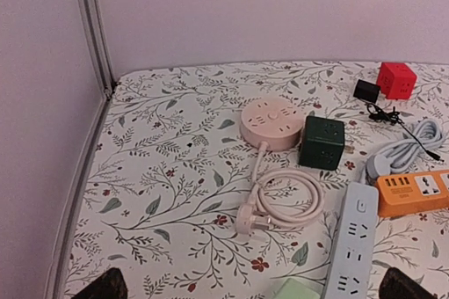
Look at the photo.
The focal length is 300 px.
[request] If the wrist rolled 180 degrees so the camera is upside down, would the orange power strip at pixel (x=411, y=193) show up to the left or right of the grey power strip at pixel (x=343, y=296)?
[reply] left
[request] Sweeping upward from the bottom border of the picture, would the dark green cube adapter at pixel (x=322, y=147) be reached after the grey power strip at pixel (x=343, y=296)?
[reply] yes
[request] With focus locked on the red cube at pixel (x=396, y=81), does the grey power strip at pixel (x=343, y=296) sit in front of the focus or behind the focus?
[reply] in front of the focus
[request] Which way would a fan aimed from the orange power strip at pixel (x=411, y=193) at the grey power strip at pixel (x=343, y=296) push the air, left or right as seen by the camera?
[reply] left
[request] Which side of the image has the dark green cube adapter in it, right or left?
[reply] right
[request] Would the camera flash's light be stronger by the time it reached the grey power strip at pixel (x=343, y=296) than at the dark green cube adapter?
[reply] yes
